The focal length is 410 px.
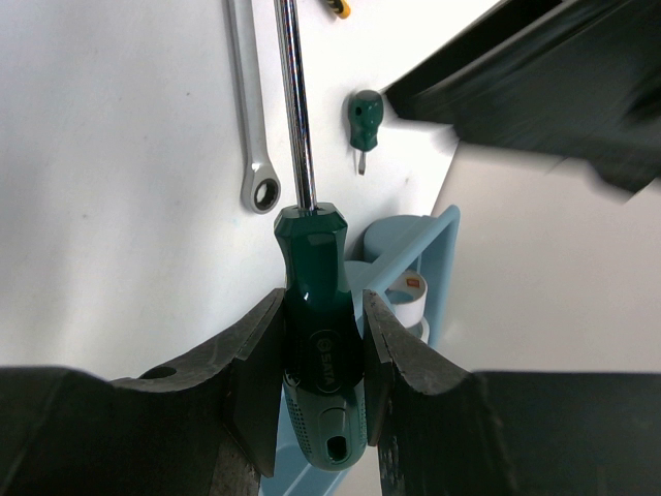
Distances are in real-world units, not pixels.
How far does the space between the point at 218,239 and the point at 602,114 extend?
0.978ft

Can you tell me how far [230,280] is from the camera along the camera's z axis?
0.36 meters

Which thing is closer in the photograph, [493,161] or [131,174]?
[131,174]

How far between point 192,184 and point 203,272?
7.8 centimetres

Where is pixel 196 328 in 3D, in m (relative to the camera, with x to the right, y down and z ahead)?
(-0.124, 0.072, 0.350)

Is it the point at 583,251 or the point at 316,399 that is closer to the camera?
the point at 316,399

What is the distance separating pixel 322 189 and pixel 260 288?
0.12m

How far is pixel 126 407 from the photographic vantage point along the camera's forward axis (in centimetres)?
4.0

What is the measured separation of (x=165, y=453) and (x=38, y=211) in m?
0.23

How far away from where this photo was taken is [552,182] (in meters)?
0.63

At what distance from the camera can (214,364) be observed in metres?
0.08

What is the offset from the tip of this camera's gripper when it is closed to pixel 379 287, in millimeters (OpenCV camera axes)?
(45, 23, 251)

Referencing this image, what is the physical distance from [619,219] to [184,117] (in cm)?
59.2

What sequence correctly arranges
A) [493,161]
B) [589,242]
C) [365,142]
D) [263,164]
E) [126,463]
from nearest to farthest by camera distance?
[126,463] < [263,164] < [365,142] < [589,242] < [493,161]

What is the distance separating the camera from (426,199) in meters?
0.67

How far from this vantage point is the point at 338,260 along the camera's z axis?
12.2 cm

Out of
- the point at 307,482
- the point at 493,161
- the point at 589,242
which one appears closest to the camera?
the point at 307,482

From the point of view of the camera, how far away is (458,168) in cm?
70.9

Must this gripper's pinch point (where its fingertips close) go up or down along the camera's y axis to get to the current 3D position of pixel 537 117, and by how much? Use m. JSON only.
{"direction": "up", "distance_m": 0.043}

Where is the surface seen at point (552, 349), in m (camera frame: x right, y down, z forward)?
(0.319, 0.157, 0.604)

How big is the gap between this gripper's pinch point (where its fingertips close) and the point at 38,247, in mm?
183

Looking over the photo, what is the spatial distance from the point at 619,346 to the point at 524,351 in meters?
0.12

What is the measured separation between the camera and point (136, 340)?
30.4cm

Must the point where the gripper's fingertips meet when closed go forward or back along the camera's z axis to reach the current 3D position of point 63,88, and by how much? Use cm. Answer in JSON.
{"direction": "forward", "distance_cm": 6.0}

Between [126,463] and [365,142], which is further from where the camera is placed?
[365,142]

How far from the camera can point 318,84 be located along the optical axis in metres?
0.36

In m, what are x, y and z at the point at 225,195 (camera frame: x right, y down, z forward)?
(-0.091, -0.039, 0.323)
